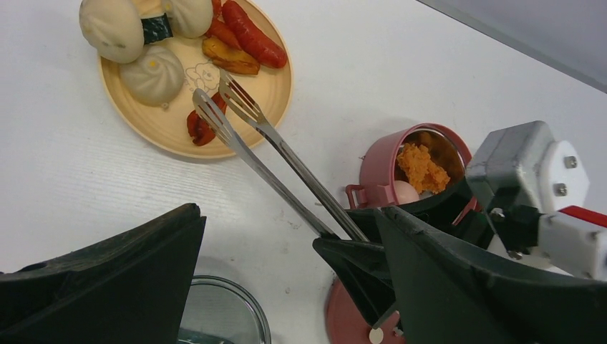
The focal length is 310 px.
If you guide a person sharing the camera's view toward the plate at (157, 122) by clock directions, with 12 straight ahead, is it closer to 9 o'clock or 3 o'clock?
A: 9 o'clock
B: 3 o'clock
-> A
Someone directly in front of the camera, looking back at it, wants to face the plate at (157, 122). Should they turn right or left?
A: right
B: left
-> A
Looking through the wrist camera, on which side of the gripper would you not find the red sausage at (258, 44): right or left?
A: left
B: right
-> B
